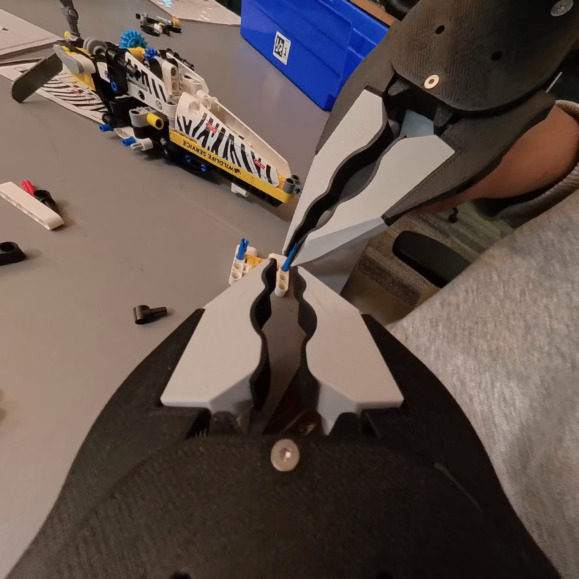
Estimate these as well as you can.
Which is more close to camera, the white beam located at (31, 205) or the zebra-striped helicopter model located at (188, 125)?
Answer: The white beam.
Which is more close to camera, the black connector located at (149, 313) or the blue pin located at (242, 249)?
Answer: The black connector.
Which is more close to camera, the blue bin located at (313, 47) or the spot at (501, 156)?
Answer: The spot at (501, 156).
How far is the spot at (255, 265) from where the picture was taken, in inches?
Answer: 6.6 inches.
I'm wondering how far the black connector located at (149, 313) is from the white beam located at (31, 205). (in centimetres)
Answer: 9.4 centimetres.
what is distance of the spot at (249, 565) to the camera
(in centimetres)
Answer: 3.7 centimetres.
